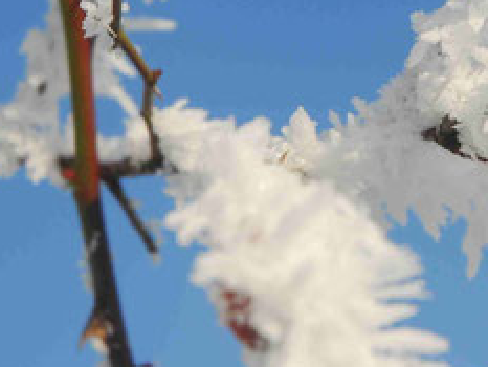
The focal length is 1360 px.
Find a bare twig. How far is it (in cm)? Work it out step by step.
Pixel: (130, 212)
Endpoints: (107, 177), (156, 254)
Apparent size = sqrt((156 - 107)^2 + (254 - 177)^2) = 91 px
Physical size ≈ 1.2 cm
Distance = focal length * physical size / apparent size = 1360 * 1.2 / 91 = 17.9 cm
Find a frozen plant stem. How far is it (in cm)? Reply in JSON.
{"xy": [128, 45], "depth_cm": 17.6}
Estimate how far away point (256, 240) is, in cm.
15.6
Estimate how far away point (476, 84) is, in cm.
21.4
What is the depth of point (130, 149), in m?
0.183
